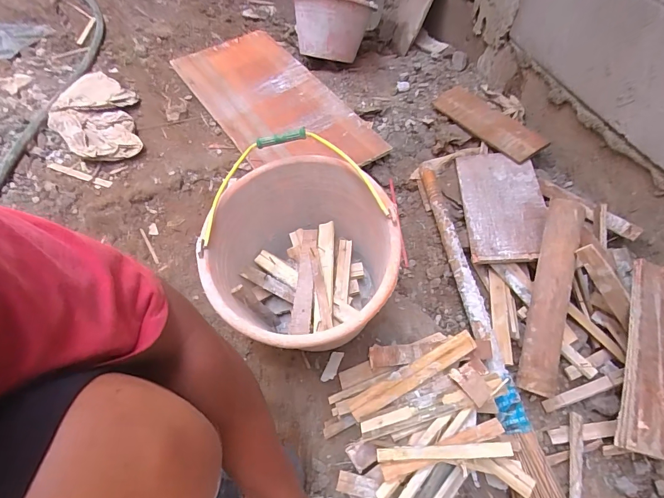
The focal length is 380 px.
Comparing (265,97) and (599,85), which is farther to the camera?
(265,97)

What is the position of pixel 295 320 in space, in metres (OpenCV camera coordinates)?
(-0.061, 0.119, 0.632)

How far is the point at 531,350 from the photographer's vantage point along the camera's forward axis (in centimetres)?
64.3

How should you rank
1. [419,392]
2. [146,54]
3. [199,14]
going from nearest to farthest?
[419,392]
[146,54]
[199,14]

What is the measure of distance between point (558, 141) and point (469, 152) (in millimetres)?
204

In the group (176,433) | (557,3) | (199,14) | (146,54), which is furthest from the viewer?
(199,14)

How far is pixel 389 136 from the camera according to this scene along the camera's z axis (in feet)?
3.408

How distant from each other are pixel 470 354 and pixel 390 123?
2.239 feet

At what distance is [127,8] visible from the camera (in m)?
1.557

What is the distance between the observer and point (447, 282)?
796 millimetres

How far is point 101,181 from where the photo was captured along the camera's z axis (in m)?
0.930

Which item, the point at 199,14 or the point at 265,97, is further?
the point at 199,14

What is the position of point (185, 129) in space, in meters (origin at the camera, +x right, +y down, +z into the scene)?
(-0.412, -0.336, 1.071)

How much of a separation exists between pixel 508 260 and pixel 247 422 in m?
0.606

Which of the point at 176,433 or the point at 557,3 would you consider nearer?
the point at 176,433

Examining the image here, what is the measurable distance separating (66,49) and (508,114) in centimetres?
145.4

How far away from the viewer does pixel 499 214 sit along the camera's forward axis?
81.9cm

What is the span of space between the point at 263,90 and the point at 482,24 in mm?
678

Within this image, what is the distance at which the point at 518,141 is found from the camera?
3.026 ft

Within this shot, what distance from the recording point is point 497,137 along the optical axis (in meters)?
0.957

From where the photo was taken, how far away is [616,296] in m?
0.643

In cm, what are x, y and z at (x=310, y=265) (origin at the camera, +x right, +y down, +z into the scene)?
(-3.8, 2.9, 66.8)

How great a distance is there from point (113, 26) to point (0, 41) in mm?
360
